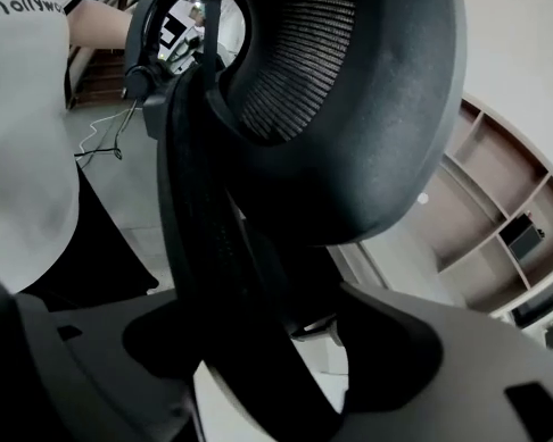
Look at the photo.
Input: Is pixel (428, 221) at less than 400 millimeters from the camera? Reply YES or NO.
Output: NO
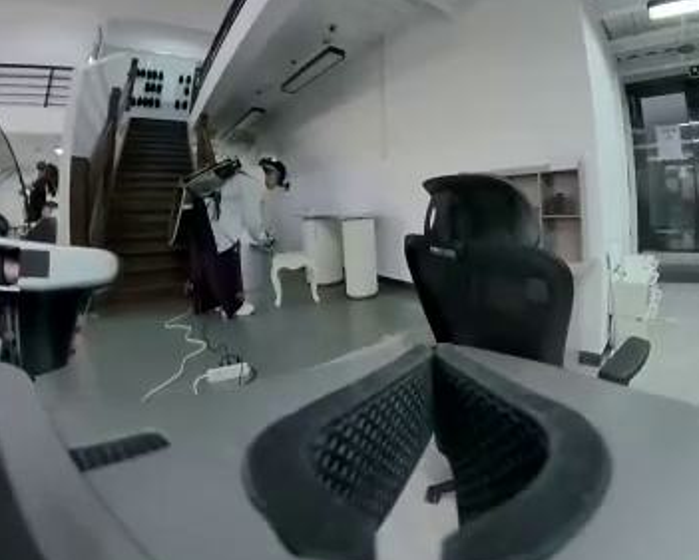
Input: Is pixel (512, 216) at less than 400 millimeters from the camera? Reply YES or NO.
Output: NO
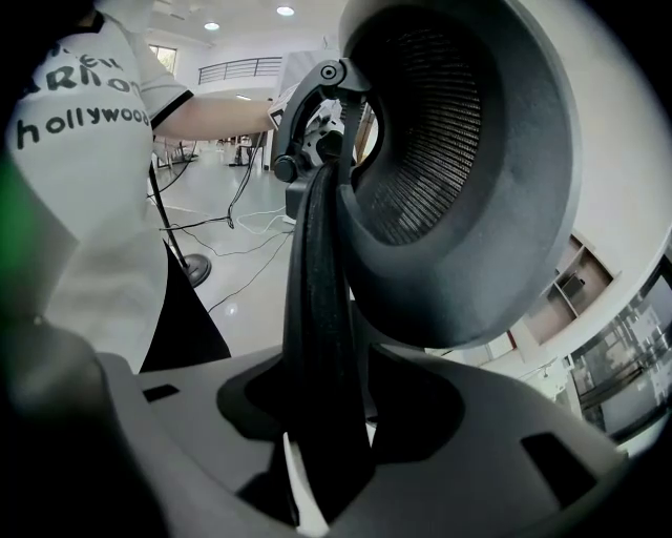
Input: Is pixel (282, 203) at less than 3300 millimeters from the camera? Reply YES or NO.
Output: YES
